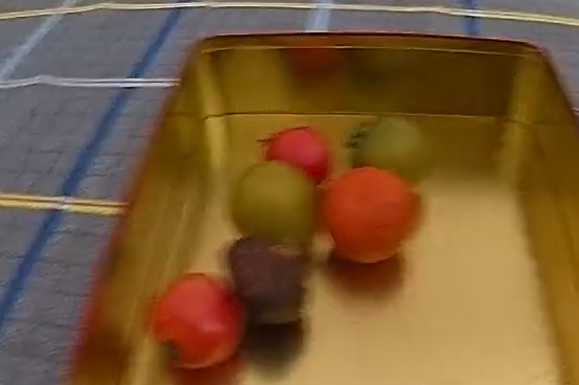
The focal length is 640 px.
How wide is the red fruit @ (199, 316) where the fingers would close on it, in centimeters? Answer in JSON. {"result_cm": 2.9}
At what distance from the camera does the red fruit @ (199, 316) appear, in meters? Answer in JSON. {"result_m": 0.218}
